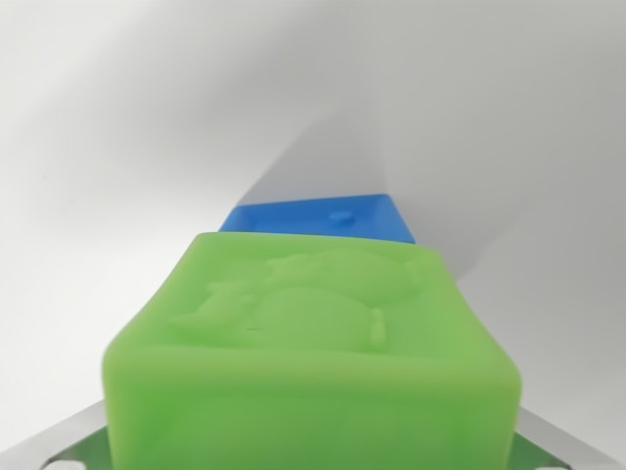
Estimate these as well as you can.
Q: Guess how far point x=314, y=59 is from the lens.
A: 15.2 centimeters
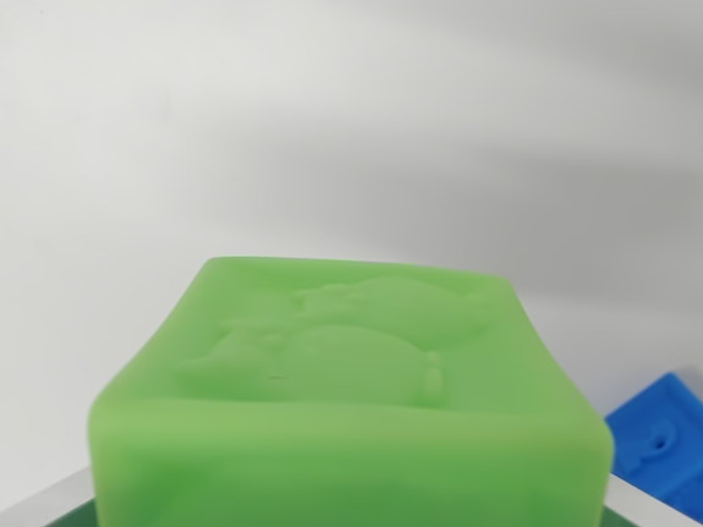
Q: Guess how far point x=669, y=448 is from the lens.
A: 23.7 centimeters
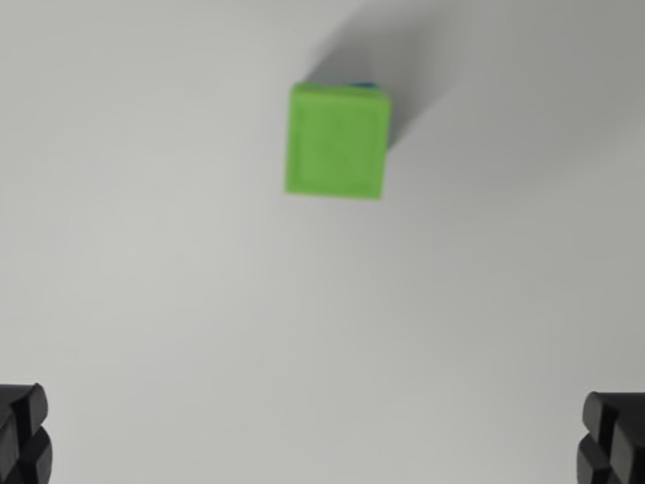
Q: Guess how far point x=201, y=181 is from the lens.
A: 46.9 centimeters
